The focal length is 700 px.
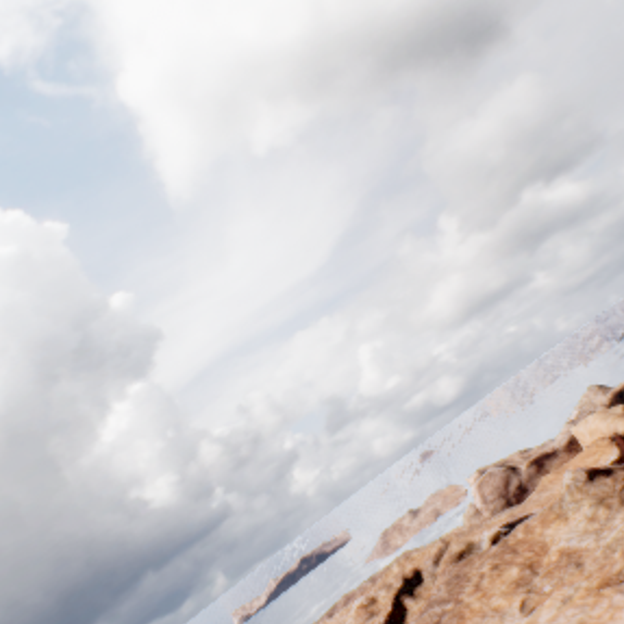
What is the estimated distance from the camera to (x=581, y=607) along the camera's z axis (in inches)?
1215

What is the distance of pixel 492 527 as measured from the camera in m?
57.0

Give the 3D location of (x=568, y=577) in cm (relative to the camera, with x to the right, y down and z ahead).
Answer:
(1445, 1526, 3972)

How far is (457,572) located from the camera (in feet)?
163

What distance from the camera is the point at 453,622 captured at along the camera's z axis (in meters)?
41.7

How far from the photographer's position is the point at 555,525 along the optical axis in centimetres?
4918

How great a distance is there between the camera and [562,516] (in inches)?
1942

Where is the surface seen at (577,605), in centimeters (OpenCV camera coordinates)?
(1177, 1328, 3125)

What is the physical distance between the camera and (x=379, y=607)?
62916 millimetres

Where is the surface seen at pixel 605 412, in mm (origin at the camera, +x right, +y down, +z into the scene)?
(33215, 11824, 81004)

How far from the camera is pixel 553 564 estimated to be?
43318mm

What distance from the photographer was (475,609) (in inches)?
1658
